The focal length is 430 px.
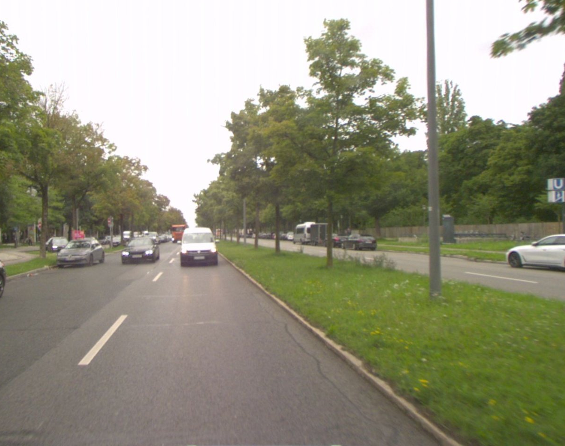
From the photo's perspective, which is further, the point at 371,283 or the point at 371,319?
the point at 371,283

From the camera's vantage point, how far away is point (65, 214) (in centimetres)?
7165

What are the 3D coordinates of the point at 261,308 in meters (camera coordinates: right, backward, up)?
(-0.55, -9.22, -1.83)

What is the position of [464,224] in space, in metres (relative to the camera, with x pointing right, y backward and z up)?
(21.29, -59.23, -0.28)

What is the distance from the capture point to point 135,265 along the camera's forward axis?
69.7 ft

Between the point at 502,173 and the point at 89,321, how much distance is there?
5547cm

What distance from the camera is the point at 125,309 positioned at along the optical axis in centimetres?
884

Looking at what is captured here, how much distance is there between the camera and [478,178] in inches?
2427

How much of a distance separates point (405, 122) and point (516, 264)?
38.3 feet

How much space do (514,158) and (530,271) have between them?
3934cm

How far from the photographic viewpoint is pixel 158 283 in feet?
44.0

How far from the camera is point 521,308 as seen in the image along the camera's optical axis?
8608 mm

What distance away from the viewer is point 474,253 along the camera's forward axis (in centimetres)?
2785

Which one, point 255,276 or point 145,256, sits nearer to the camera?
point 255,276

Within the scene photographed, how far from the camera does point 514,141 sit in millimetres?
55333

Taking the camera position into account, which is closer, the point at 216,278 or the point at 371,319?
the point at 371,319

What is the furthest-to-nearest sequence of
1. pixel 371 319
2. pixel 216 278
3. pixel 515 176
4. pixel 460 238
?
pixel 515 176 → pixel 460 238 → pixel 216 278 → pixel 371 319

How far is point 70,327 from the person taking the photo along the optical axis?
7.15 m

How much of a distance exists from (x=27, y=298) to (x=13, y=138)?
6.55 m

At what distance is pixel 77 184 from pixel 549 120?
42.9m

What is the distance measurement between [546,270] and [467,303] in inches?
561

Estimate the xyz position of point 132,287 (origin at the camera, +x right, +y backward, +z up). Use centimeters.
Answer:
(-478, -1262, -203)

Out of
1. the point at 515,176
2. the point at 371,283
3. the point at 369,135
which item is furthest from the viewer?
the point at 515,176
